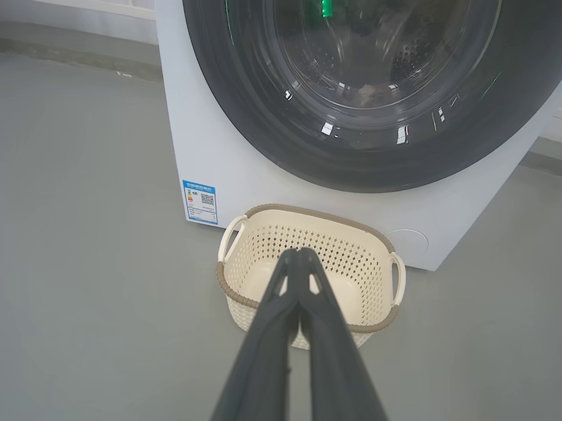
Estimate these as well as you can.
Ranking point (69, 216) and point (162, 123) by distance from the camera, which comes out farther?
point (162, 123)
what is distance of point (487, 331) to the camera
52.0 cm
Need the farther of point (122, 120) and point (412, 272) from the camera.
point (122, 120)
